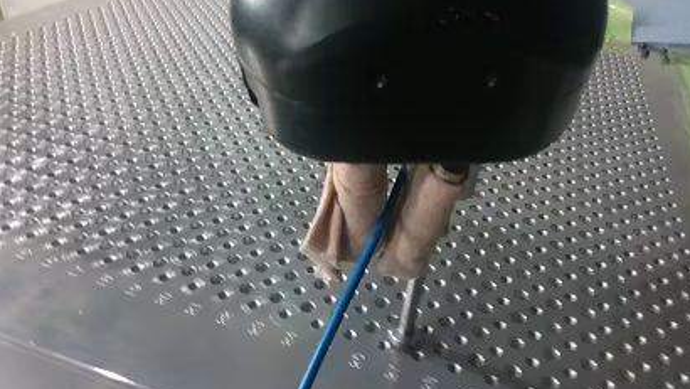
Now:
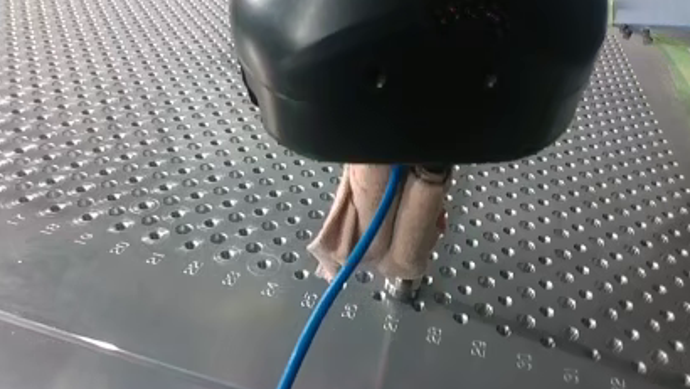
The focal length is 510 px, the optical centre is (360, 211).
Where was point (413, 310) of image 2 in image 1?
[412, 360]
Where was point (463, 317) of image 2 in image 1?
[456, 367]
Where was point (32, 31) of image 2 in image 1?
[80, 73]
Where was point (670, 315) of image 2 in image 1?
[646, 367]
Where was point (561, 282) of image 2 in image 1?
[548, 332]
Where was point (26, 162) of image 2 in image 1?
[81, 214]
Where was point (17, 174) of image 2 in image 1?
[75, 226]
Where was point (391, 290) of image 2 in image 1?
[394, 341]
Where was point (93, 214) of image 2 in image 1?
[140, 265]
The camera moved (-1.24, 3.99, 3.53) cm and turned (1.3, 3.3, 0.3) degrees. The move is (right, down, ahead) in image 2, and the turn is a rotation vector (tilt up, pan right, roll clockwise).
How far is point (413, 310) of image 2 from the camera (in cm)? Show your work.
Same point in image 1: (412, 360)
Lens distortion: small
Corrected for the turn = (412, 360) rotated by (-1.3, -3.3, -0.3) degrees = (384, 372)
Disparity in y = 372 - 310 = 62 px
Pixels from centre = 372 - 211 = 161 px
Depth = (focal length * move down - pixels from centre * move ahead) / disparity = (510 * 3.99 - 161 * 3.53) / 62 = (2034.9 - 568.33) / 62 = 1466.57 / 62 = 23.7 cm
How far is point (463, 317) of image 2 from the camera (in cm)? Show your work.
Same point in image 1: (456, 367)
Lens distortion: small
Corrected for the turn = (456, 367) rotated by (-1.3, -3.3, -0.3) degrees = (427, 378)
Disparity in y = 378 - 317 = 61 px
Pixels from centre = 378 - 211 = 167 px
Depth = (focal length * move down - pixels from centre * move ahead) / disparity = (510 * 3.99 - 167 * 3.53) / 61 = (2034.9 - 589.51) / 61 = 1445.39 / 61 = 23.7 cm
